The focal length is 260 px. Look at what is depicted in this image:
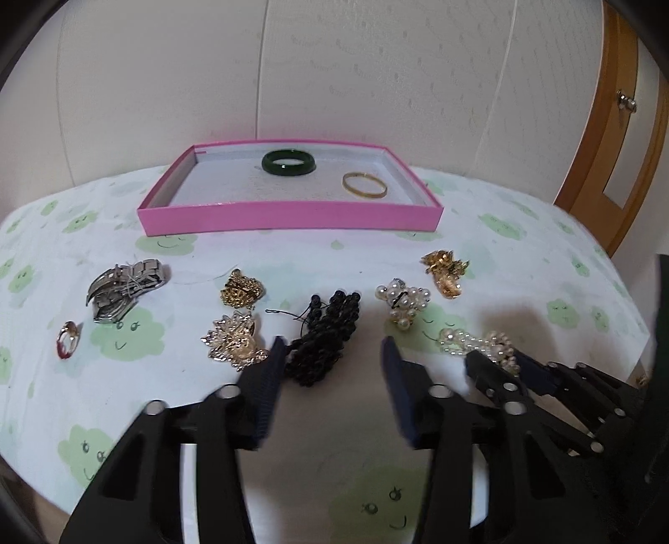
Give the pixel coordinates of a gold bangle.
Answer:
[365, 187]

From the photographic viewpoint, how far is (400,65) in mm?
272

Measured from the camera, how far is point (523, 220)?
33.8 centimetres

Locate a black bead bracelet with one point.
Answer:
[326, 331]

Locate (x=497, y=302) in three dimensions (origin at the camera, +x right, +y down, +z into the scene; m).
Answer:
(0.145, 0.020, 0.195)

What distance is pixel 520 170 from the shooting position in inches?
16.48

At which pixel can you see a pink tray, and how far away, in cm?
(289, 216), 21.3 cm

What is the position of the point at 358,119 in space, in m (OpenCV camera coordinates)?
(0.037, -0.242, 0.335)

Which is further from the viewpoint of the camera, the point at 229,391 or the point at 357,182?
the point at 357,182

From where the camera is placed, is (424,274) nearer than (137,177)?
Yes

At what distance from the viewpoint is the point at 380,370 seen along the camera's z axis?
0.472ft

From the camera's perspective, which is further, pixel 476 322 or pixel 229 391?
pixel 476 322

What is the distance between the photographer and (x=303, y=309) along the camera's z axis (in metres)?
0.168

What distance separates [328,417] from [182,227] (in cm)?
19.4

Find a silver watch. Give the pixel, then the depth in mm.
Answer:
(121,289), 140 mm

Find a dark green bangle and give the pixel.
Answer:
[289, 163]

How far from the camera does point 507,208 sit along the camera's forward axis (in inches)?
13.95

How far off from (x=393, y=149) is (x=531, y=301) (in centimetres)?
30.9

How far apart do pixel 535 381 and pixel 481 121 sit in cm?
44.0

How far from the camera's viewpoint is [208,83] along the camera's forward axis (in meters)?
0.251

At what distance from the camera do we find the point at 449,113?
33.4 centimetres

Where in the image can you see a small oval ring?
(67, 339)
